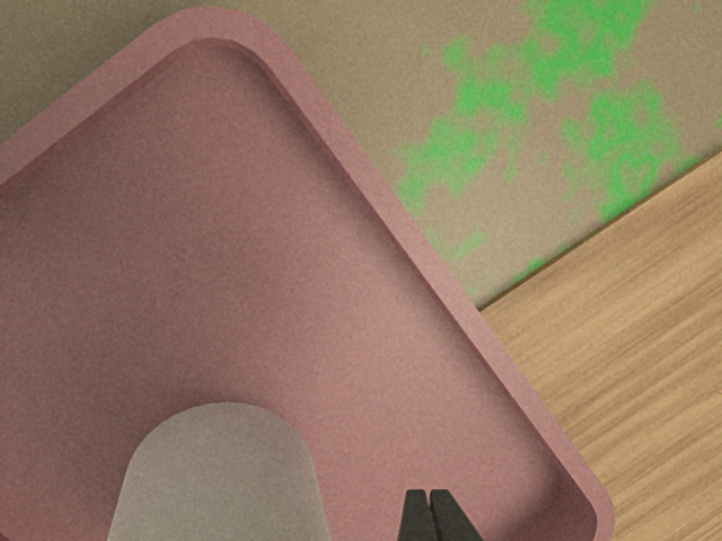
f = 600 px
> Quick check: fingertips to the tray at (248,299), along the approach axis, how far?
about 4.3 cm
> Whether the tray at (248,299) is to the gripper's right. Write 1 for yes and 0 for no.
0
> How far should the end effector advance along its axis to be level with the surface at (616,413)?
about 7.4 cm
